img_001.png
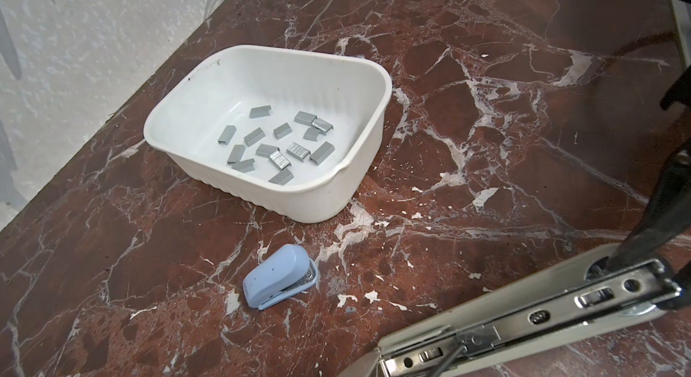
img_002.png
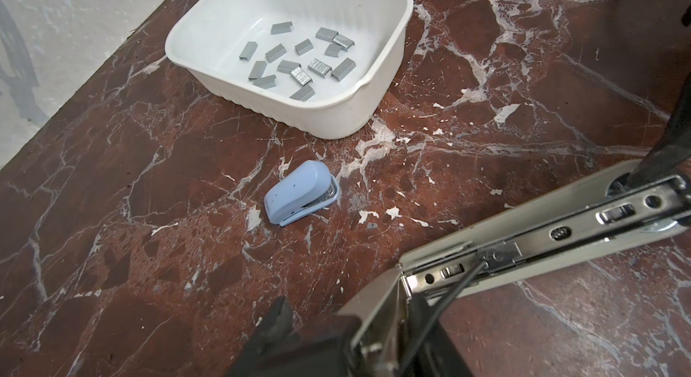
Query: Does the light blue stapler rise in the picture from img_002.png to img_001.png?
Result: no
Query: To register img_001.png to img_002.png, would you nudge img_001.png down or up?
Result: up
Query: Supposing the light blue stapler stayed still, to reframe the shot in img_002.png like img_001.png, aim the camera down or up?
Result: up
